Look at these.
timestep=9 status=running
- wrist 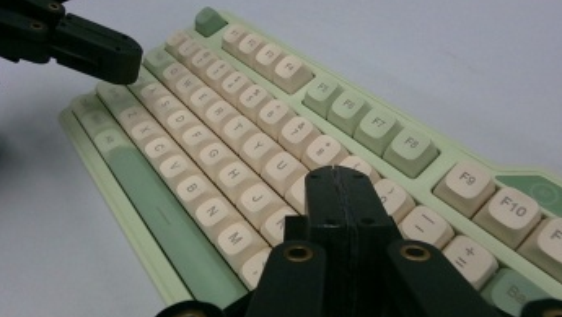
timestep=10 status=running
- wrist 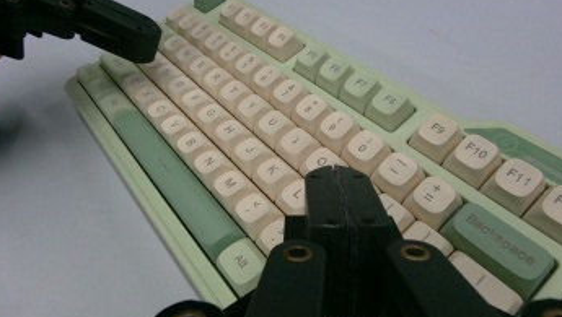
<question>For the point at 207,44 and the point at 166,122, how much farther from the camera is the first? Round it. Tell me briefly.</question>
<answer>Looks like 0.04 metres.</answer>
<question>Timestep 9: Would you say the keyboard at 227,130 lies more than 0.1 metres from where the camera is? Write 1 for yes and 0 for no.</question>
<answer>1</answer>
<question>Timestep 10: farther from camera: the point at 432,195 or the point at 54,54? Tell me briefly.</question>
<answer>The farther one is the point at 54,54.</answer>
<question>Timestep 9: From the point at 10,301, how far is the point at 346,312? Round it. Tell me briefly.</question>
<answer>About 0.20 metres, straight-line.</answer>
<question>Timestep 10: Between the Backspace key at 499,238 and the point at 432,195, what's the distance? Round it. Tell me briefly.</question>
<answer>They're about 0.03 metres apart.</answer>
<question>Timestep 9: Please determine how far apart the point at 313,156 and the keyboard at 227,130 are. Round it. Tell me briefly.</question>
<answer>Best guess: 0.05 metres.</answer>
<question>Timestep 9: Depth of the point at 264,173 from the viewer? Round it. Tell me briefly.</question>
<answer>Its depth is about 0.17 metres.</answer>
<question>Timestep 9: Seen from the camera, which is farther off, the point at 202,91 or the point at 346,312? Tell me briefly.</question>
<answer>My answer is the point at 202,91.</answer>
